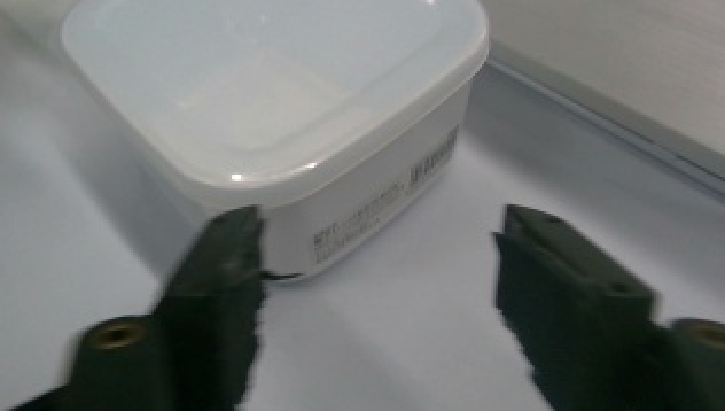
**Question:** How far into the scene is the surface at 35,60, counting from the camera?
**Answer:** 0.257 metres

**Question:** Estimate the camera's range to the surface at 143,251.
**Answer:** 0.188 metres

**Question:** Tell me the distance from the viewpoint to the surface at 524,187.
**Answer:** 0.201 metres

